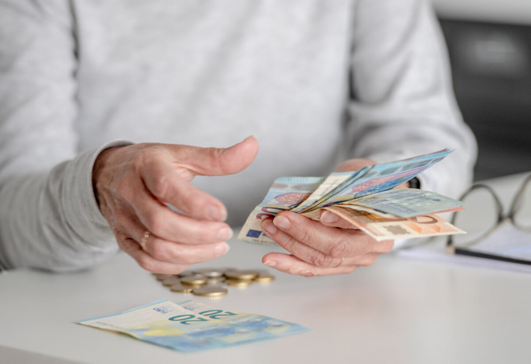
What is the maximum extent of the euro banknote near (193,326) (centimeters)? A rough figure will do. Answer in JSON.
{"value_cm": 13}
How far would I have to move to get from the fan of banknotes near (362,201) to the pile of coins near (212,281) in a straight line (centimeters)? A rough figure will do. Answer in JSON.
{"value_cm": 12}
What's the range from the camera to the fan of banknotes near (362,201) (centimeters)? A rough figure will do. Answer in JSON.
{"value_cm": 47}
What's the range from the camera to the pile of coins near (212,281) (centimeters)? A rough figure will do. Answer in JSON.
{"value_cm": 52}
